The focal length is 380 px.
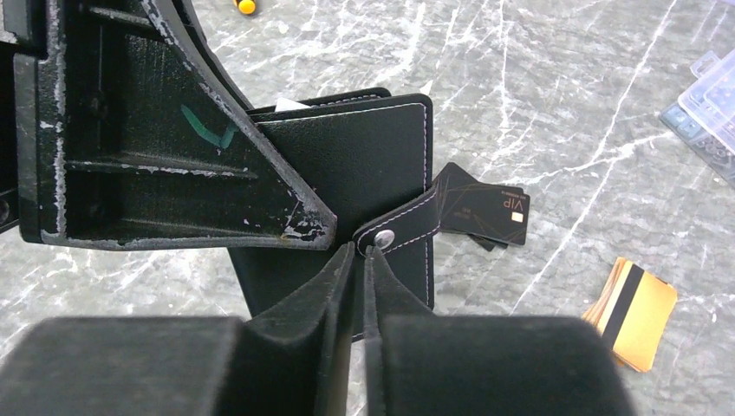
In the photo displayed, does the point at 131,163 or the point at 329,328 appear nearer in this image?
the point at 329,328

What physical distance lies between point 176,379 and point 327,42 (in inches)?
17.61

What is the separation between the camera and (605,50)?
0.457 meters

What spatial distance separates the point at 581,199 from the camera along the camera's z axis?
39.2 centimetres

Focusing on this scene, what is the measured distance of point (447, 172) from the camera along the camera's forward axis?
0.386m

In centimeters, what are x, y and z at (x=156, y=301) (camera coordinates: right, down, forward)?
(-19.3, 8.4, 33.0)

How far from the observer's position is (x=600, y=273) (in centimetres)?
36.9

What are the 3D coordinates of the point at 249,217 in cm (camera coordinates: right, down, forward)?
(-4.2, 0.4, 12.7)

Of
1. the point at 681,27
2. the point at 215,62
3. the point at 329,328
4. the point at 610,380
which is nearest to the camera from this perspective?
the point at 610,380

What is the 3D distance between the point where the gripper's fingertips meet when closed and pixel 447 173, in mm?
256

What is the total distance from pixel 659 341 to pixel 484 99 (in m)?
0.295

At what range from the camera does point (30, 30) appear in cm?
8.5

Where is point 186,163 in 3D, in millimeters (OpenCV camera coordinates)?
(-58, -13, 116)

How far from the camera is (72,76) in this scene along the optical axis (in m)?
0.092

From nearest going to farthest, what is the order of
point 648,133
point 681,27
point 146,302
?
point 146,302, point 648,133, point 681,27

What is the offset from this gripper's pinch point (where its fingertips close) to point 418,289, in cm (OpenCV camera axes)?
(2.5, 1.7, 1.2)

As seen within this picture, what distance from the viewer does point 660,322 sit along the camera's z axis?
0.344m

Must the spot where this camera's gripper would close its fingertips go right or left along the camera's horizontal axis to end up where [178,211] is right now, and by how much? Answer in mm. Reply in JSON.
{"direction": "left", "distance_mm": 57}

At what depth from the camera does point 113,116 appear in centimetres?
10.7

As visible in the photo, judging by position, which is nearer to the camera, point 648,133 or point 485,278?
point 485,278

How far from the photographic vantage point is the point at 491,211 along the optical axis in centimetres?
37.1

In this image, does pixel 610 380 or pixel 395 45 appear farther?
pixel 395 45

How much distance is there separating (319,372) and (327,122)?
8.9 cm

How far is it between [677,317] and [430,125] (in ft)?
1.240

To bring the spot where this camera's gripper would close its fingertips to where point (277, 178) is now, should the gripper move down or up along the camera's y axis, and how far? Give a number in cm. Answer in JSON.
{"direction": "up", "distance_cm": 2.8}

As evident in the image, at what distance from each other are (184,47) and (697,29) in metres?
0.628

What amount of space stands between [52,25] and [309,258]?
0.098 m
